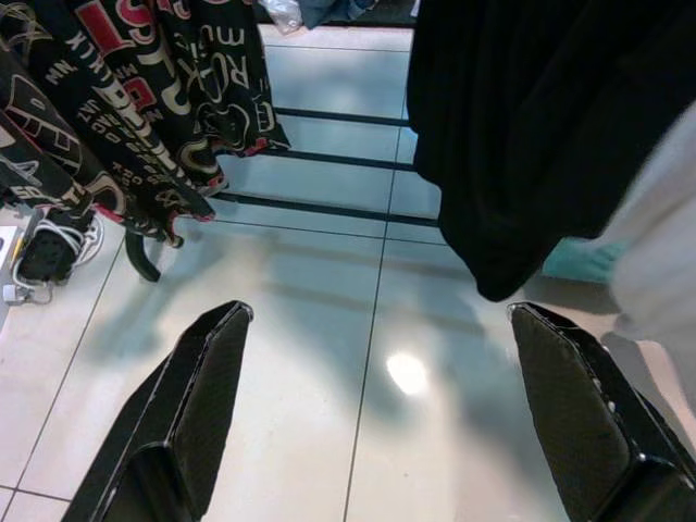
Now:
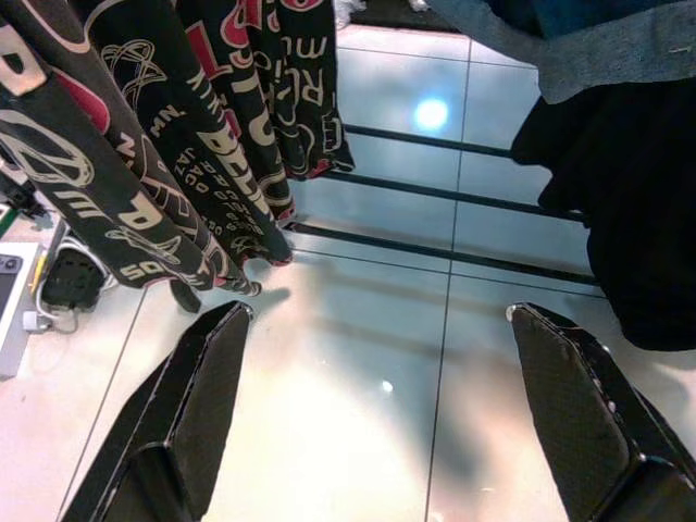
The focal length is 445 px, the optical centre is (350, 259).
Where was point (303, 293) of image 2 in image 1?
[251, 260]
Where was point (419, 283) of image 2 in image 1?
[356, 247]
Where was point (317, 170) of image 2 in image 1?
[255, 147]
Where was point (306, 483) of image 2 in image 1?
[248, 425]
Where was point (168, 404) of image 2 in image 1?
on the gripper
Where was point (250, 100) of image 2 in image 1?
[158, 72]
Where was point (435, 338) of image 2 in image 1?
[369, 296]
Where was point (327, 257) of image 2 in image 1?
[272, 228]
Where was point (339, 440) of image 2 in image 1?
[279, 388]
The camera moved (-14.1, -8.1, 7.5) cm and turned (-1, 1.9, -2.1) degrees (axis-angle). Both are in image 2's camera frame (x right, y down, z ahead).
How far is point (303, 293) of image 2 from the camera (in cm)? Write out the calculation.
In image 1: (251, 260)
Lens distortion: small
Corrected for the turn = (251, 260) rotated by (1, -1.9, 2.1) degrees = (236, 248)
Disparity in x = 236 − 303 = -67 px
Pixels from centre = 236 − 350 = -114 px
Depth = (focal length × move right − pixels from centre × move ahead) ÷ disparity = (445 × (-14.1) − (-114) × 7.5) ÷ (-67) = (-6274.5 − (-855)) ÷ (-67) = -5419.5 ÷ (-67) = 80.9 cm
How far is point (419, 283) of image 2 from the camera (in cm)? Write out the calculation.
In image 1: (356, 247)
Lens distortion: small
Corrected for the turn = (356, 247) rotated by (1, -1.9, 2.1) degrees = (342, 239)
Disparity in x = 342 − 419 = -77 px
Pixels from centre = 342 − 350 = -8 px
Depth = (focal length × move right − pixels from centre × move ahead) ÷ disparity = (445 × (-14.1) − (-8) × 7.5) ÷ (-77) = (-6274.5 − (-60)) ÷ (-77) = -6214.5 ÷ (-77) = 80.7 cm
